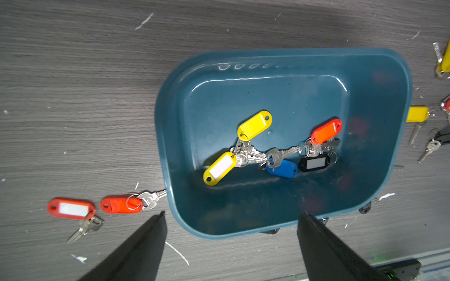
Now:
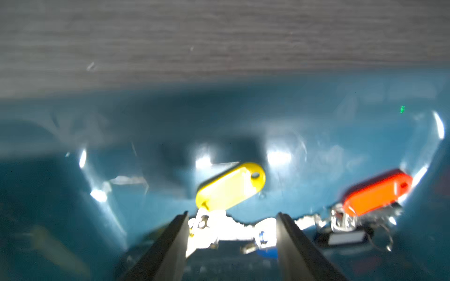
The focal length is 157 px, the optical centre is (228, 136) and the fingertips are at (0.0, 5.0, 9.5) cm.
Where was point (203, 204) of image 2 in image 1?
[241, 135]
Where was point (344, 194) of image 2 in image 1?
[310, 132]
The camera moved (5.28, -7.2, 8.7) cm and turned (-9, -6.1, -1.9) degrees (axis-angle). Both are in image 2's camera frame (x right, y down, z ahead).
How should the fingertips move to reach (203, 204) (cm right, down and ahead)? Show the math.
Same point in image 1: (241, 135)
Lens distortion: small
With the camera's turn undone = (241, 135) rotated by (9, 6.1, 1.9) degrees = (259, 111)
Parallax in y = 111 - 204 = -93 px
Pixels from centre = 111 - 136 = -25 px
Depth = (focal length * move down - pixels from centre * move ahead) / parallax = (157 * (-7.2) - (-25) * 8.7) / (-93) = (-1130.4 - (-217.5)) / (-93) = -912.9 / (-93) = 9.8 cm
Right of the camera ≈ -1.5 cm
Down from the camera ≈ 4.0 cm
Offset = (right, down, depth) - fingertips = (-1.5, 4.0, 9.8) - (0.0, 5.0, 9.5) = (-1.5, -1.0, 0.3) cm
Would the fingertips close on that exact spot? maybe
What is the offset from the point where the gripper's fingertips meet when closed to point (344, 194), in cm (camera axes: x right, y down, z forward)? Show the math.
Same point in image 1: (310, 132)
Lens distortion: small
With the camera's turn undone = (310, 132) rotated by (9, 6.1, 1.9) degrees = (335, 109)
Parallax in y = 109 - 194 = -85 px
Pixels from centre = 109 - 136 = -27 px
Depth = (focal length * move down - pixels from centre * move ahead) / parallax = (157 * (-7.2) - (-27) * 8.7) / (-85) = (-1130.4 - (-234.9)) / (-85) = -895.5 / (-85) = 10.5 cm
Right of the camera ≈ 7.8 cm
Down from the camera ≈ 3.7 cm
Offset = (right, down, depth) - fingertips = (7.8, 3.7, 10.5) - (0.0, 5.0, 9.5) = (7.8, -1.3, 1.0) cm
Would the fingertips close on that exact spot? no
